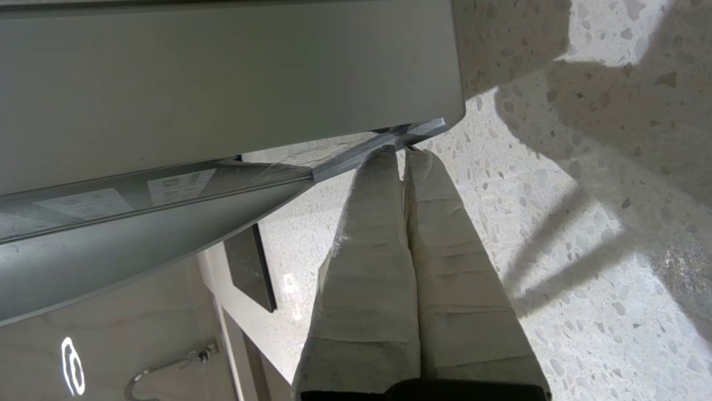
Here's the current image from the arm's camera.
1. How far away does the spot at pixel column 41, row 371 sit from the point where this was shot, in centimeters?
roughly 164.5 cm
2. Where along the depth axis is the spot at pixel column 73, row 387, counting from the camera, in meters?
roughly 1.671 m
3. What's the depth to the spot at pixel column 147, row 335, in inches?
roughly 69.3 in
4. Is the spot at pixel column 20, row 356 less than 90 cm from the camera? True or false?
false
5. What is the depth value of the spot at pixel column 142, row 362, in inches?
roughly 68.8 in
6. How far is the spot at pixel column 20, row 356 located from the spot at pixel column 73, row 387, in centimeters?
roughly 21.3 cm
